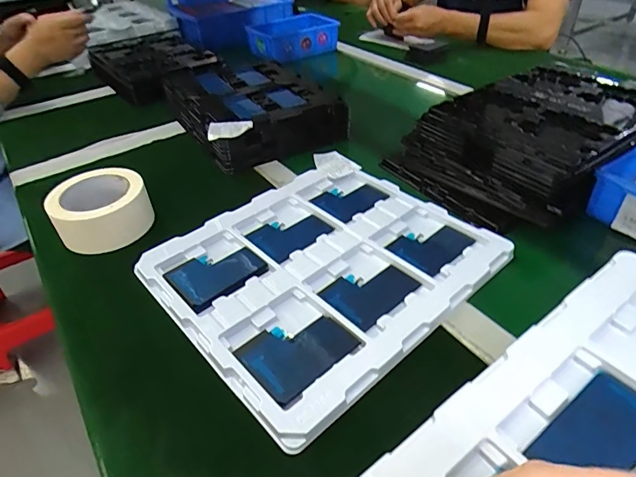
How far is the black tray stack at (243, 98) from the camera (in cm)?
74.5
